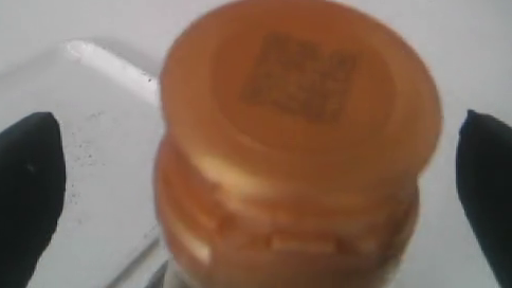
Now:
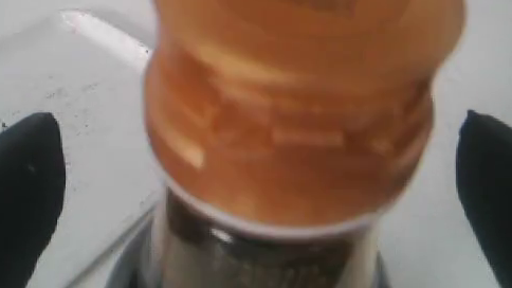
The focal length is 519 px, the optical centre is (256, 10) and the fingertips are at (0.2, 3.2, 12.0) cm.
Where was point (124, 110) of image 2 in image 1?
[127, 140]
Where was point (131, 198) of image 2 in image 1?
[135, 230]
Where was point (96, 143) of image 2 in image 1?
[100, 174]
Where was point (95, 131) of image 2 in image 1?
[100, 163]
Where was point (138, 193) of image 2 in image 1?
[141, 224]
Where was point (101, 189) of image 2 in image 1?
[105, 220]
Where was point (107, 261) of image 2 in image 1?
out of view
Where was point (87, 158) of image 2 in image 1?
[91, 190]
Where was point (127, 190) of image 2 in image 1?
[131, 221]
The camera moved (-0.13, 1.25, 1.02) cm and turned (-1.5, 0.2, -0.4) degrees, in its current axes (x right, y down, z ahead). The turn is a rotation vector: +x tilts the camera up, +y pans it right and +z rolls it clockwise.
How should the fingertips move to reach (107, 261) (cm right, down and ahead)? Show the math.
Match in image 1: out of view, so can't triangulate
Depth by eye ≈ 28.1 cm
Right of the camera ≈ -8.0 cm
Down from the camera ≈ 13.4 cm
From the fingertips = (right, down, depth) − fingertips = (-8.0, 13.4, 28.1) − (0.2, 3.2, 12.0) = (-8.2, 10.2, 16.1) cm
Would closing now pinch that exact spot? no
